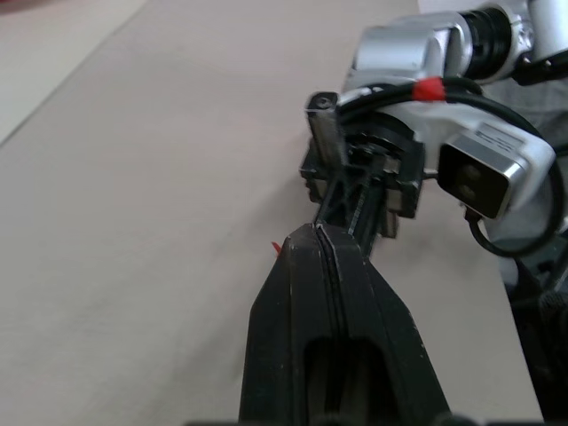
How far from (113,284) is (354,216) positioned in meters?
0.142

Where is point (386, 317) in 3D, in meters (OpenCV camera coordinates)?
(0.019, 0.019, 0.064)

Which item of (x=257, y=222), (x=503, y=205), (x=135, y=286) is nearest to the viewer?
(x=503, y=205)

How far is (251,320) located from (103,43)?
0.389 m

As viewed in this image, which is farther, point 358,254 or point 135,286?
point 135,286

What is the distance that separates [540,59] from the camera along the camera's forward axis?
11.09 inches

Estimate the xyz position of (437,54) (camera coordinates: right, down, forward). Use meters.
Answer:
(0.093, -0.098, 0.212)

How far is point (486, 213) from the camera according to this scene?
176 millimetres

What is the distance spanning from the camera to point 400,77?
197 mm

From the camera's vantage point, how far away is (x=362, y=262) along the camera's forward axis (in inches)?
2.89

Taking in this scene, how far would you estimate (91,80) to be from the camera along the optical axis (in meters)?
0.313

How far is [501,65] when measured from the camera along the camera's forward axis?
285 millimetres

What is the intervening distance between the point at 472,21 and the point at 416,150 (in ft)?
0.510

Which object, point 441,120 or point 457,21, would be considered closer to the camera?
point 441,120

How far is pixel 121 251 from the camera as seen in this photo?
0.707 ft

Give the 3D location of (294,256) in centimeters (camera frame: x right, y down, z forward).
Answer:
(0.2, 0.9, 7.5)

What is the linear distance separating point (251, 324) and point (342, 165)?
131 mm

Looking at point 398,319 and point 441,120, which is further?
point 441,120

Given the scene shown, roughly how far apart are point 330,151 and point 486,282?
0.532 feet

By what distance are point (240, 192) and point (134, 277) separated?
0.313 ft

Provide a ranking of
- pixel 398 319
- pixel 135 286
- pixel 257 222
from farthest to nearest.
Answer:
pixel 257 222, pixel 135 286, pixel 398 319

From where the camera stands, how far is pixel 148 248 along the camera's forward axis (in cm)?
22.0

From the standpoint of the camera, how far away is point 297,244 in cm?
7.9
